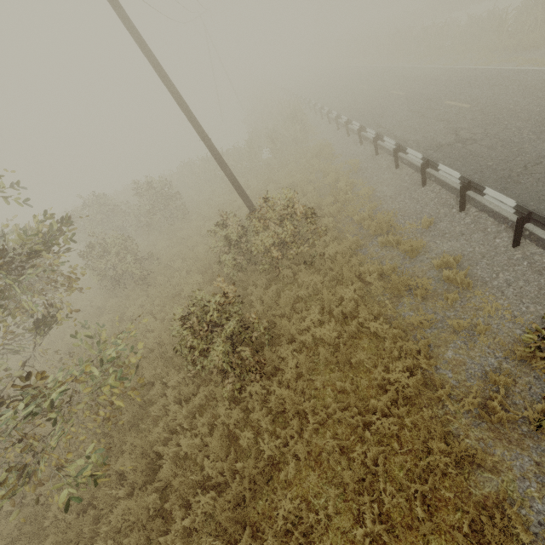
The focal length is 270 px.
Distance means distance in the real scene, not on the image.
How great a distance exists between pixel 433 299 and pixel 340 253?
315 centimetres

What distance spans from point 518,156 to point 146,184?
15.7m

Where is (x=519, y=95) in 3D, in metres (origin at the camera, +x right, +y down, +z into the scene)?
(9.87, -7.05, 10.88)

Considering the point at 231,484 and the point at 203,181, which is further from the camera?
the point at 203,181

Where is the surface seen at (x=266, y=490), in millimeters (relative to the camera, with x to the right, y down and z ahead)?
(-120, 4117, 5137)

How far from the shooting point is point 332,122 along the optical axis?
19.2 metres

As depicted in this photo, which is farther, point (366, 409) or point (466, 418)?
point (366, 409)

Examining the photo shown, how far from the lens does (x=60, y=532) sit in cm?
616

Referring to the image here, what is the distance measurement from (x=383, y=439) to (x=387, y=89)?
70.3 ft

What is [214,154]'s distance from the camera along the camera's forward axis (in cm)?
891

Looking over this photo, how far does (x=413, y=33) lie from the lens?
23938mm

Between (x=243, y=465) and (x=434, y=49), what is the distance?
3011 centimetres

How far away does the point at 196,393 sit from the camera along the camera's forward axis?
7402 millimetres

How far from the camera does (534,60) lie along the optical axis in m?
13.1

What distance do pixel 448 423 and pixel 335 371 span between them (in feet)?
7.04

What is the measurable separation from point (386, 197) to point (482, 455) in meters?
8.19

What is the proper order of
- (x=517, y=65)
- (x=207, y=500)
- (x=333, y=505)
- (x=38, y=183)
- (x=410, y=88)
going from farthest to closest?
1. (x=38, y=183)
2. (x=410, y=88)
3. (x=517, y=65)
4. (x=207, y=500)
5. (x=333, y=505)

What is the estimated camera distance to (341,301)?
25.1 feet

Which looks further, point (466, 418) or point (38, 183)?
point (38, 183)

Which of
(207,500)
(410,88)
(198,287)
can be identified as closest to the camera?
(207,500)

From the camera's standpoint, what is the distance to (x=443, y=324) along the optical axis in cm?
585

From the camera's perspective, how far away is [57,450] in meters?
7.50
